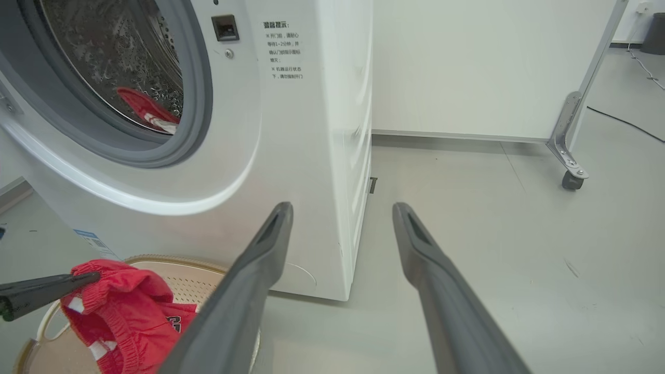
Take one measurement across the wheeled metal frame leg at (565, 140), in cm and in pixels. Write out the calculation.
True span ≈ 22.7 cm
Endpoints: (563, 105), (570, 189)
Apparent span = √((570 - 563)² + (189 - 105)²) = 84 px
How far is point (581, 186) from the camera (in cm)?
67.1
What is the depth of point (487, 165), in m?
0.779
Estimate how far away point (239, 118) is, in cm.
26.6
